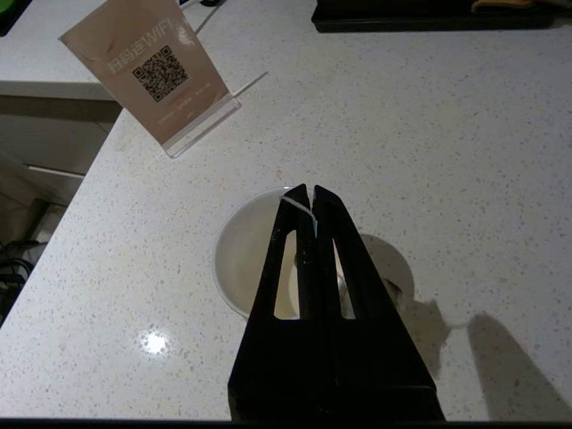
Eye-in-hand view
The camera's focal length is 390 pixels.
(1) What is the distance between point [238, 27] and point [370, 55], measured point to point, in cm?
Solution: 18.6 cm.
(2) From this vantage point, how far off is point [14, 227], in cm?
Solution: 151.8 cm.
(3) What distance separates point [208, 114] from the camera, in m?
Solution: 0.439 m.
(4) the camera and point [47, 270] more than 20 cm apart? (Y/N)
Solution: Y.
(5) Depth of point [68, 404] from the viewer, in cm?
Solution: 33.8 cm.
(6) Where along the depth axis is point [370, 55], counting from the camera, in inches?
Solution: 16.4 in.
